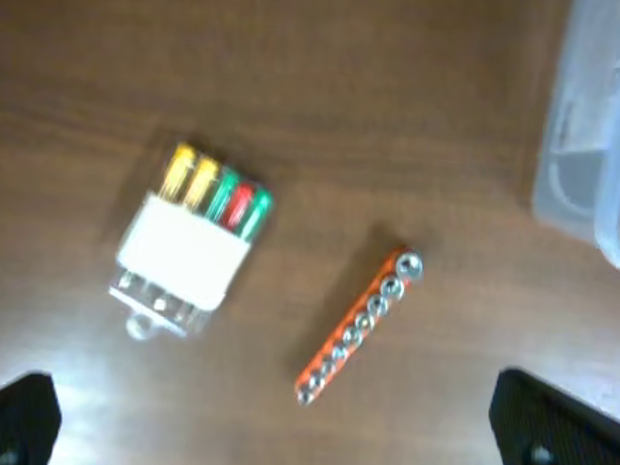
- depth check: the table at pixel column 277, row 444 beyond the spot at pixel column 565, row 458? True or false?
- True.
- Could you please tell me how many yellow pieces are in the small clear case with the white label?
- There are two yellow pieces in the case.
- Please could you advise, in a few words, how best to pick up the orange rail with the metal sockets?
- Grip across its narrow width, near the middle.
- Find the distance between the orange bit rail at pixel column 362, row 324 and the camera. A rough figure will do.
- The camera depth at the orange bit rail at pixel column 362, row 324 is 11 in.
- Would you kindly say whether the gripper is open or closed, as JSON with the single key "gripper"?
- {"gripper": "open"}
